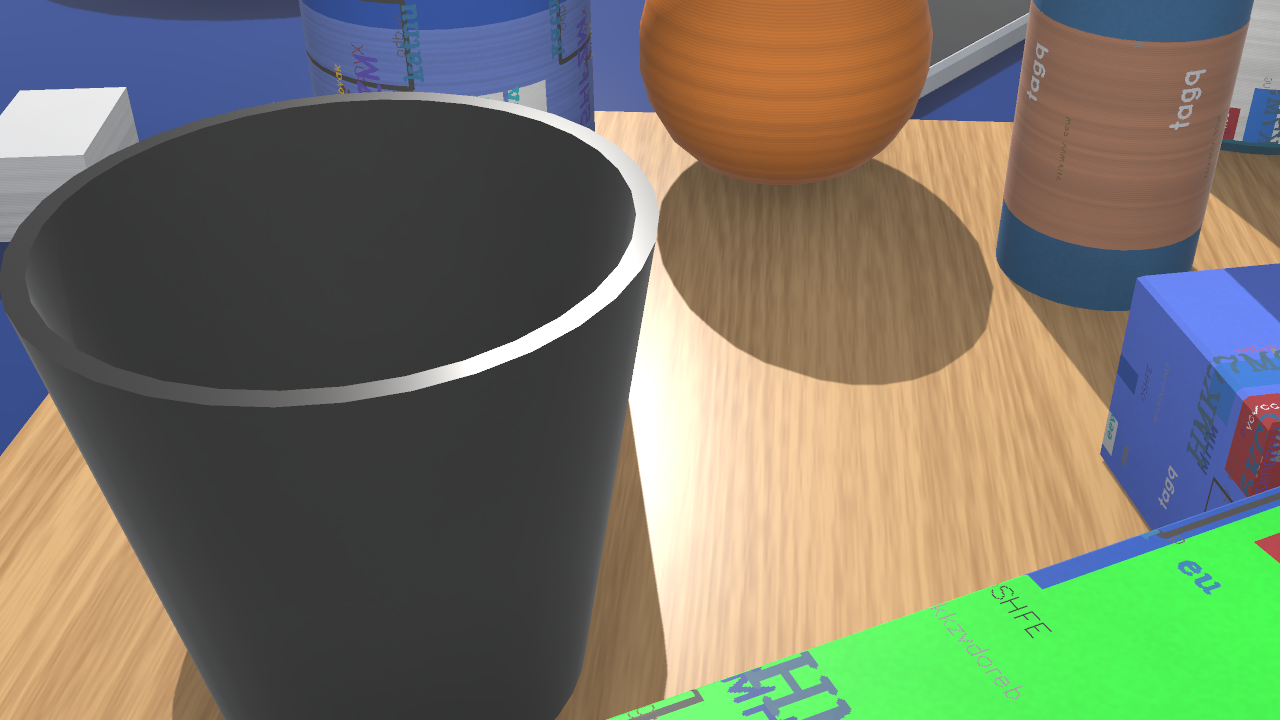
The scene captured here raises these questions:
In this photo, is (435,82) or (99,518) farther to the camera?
(435,82)

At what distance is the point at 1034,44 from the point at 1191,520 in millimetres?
168

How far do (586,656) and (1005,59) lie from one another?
0.27 m

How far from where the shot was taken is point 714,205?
1.141ft

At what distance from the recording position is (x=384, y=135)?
8.49 inches

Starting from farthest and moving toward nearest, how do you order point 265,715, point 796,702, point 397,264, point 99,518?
1. point 99,518
2. point 397,264
3. point 265,715
4. point 796,702

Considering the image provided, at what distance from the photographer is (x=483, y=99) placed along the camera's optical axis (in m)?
0.21

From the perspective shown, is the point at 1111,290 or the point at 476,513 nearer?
the point at 476,513

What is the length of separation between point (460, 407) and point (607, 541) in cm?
9.6

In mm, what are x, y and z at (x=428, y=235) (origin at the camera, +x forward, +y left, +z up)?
(222, 33, 19)

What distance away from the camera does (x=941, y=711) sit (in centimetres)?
12.4

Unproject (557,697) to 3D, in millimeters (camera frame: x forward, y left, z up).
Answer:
(209, 12, -50)

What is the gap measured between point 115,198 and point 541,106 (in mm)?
133

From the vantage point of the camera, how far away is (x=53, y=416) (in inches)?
10.98

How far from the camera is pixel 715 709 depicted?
0.12 m

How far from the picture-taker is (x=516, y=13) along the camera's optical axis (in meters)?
0.30

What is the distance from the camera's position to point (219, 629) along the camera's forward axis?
0.18m

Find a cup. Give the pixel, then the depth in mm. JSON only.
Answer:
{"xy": [368, 487], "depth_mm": 158}
